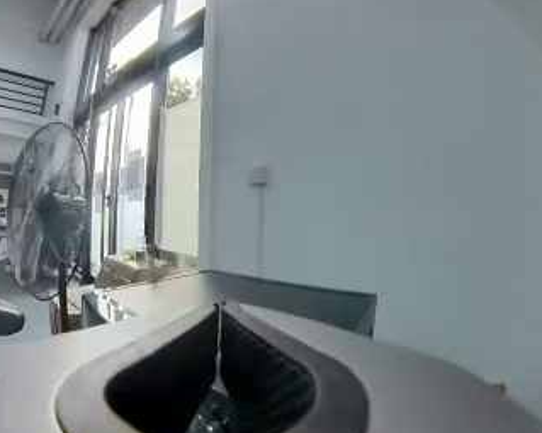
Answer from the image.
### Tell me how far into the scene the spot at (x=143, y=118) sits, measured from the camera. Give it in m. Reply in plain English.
The spot at (x=143, y=118) has a depth from the camera of 2.215 metres.

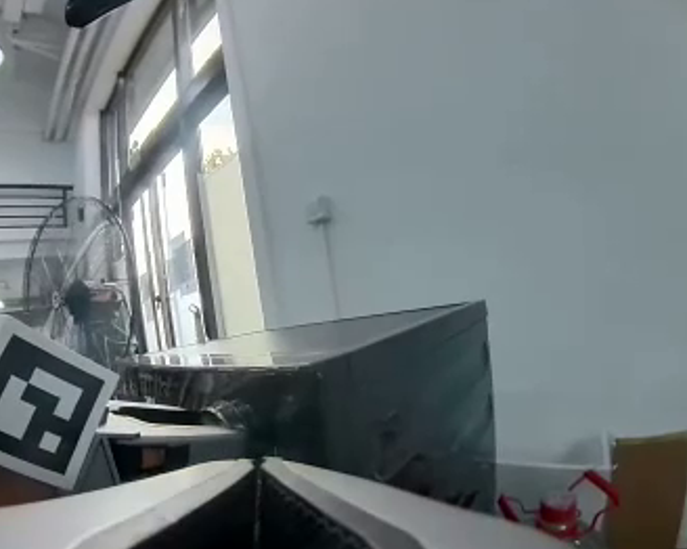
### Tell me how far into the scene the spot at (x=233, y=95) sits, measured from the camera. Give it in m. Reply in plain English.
The spot at (x=233, y=95) has a depth from the camera of 1.375 metres.

